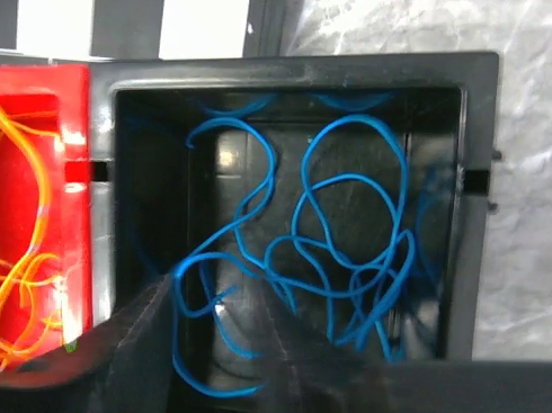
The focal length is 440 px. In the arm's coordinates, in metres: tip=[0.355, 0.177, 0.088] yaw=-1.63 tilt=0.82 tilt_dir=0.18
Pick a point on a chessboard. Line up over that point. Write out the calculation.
Chessboard: pixel (55, 10)
Where the gripper would land: (250, 258)
Error right in the picture: about -0.086 m
Error up in the picture: about 0.115 m
Picture right, in the arm's axes = (cos(yaw), sin(yaw)) = (cos(-1.63), sin(-1.63)) = (-0.059, -0.998)
Picture up, in the arm's axes = (-sin(yaw), cos(yaw)) = (0.998, -0.059)
Move = error right * picture right + error up * picture up = -0.086 * (-0.059, -0.998) + 0.115 * (0.998, -0.059) = (0.120, 0.079) m
Goal = tip + move = (0.355, 0.177) + (0.120, 0.079) = (0.475, 0.256) m
Length of the move = sqrt(0.120^2 + 0.079^2) = 0.144 m
Lined up to begin with (within 0.02 m)? 0.144 >= 0.02, so no
